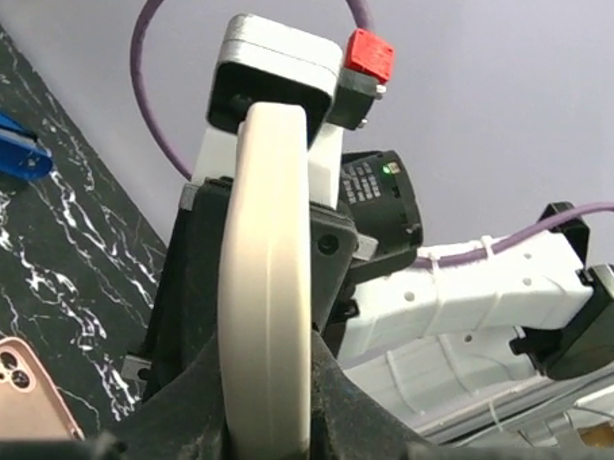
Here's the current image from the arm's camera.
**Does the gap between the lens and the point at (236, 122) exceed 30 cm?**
No.

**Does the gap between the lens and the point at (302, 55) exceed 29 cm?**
No.

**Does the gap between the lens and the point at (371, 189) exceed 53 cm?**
No.

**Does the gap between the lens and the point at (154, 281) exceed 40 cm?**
Yes.

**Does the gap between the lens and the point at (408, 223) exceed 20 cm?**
Yes.

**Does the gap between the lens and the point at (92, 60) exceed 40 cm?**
Yes.

